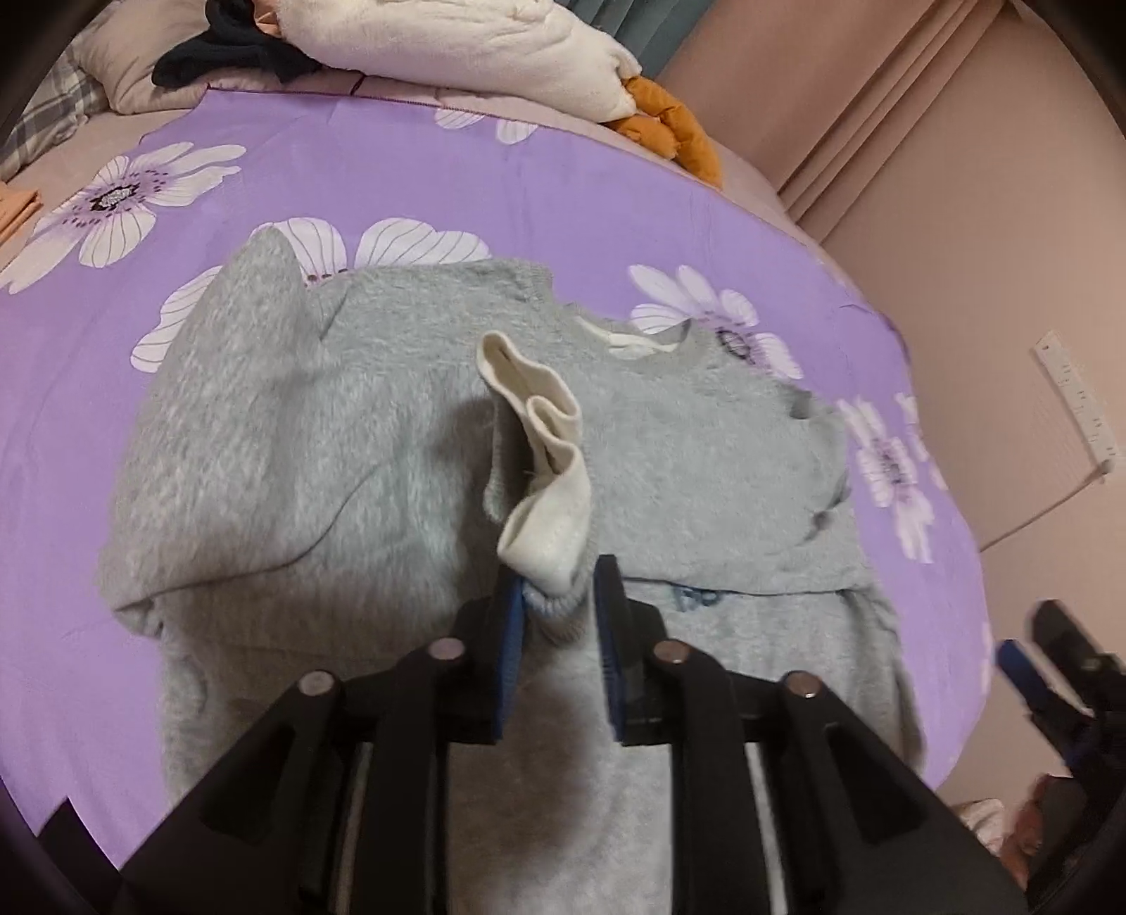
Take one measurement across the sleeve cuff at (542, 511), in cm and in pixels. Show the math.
Real span: about 6.0 cm
Edges: (527, 360), (552, 601)
Apparent span = sqrt((552 - 527)^2 + (601 - 360)^2) = 242 px
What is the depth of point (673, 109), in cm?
54.2
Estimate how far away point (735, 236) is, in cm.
49.9
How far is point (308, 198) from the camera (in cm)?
23.7
